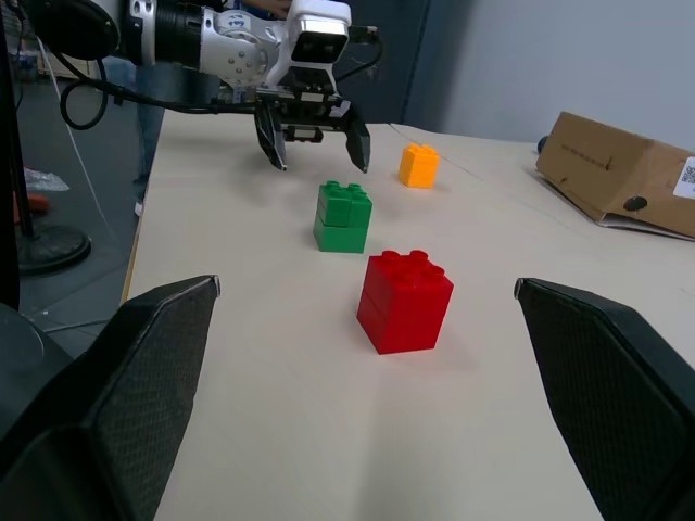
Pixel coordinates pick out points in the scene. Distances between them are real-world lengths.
distance from the spot at pixel <378, 252> to the spot at pixel <420, 231> = 6.4 cm
the spot at pixel <242, 238> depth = 29.1 cm
distance camera to the spot at pixel <144, 300> = 7.6 cm
camera range gap the spot at pixel <420, 231> over the spot at pixel <393, 499> = 21.6 cm
range the spot at pixel <291, 48> to the spot at pixel <393, 499> = 30.3 cm
the spot at pixel <211, 172> depth from viewpoint = 39.8 cm
the spot at pixel <291, 48> camera depth = 31.9 cm
